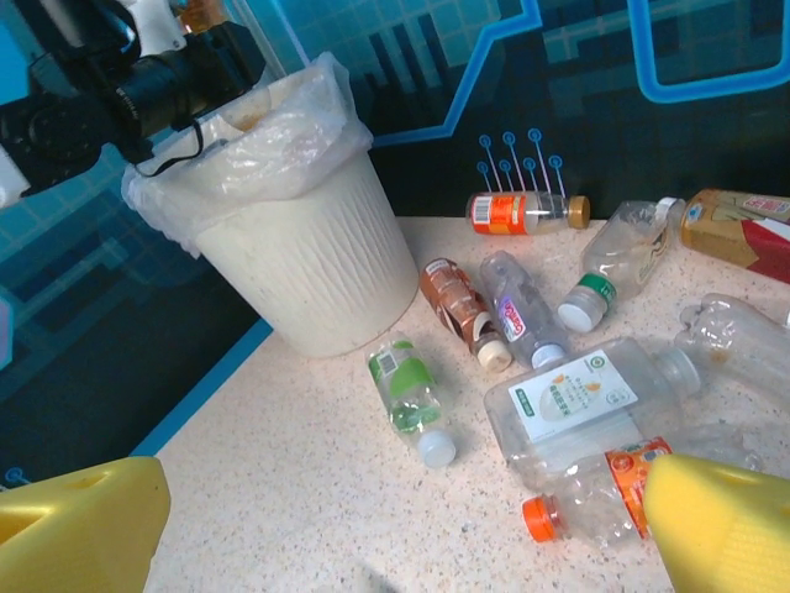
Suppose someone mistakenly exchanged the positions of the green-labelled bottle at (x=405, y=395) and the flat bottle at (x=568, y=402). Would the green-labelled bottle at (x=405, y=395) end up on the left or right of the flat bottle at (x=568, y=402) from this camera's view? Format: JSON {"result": "right"}
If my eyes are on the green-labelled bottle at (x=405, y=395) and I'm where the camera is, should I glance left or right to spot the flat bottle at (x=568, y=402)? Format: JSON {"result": "right"}
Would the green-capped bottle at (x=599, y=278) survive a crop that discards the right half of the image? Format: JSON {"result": "no"}
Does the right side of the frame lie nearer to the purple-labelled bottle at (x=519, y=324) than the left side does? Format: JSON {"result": "yes"}
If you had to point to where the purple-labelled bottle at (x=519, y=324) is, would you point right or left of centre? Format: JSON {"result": "right"}
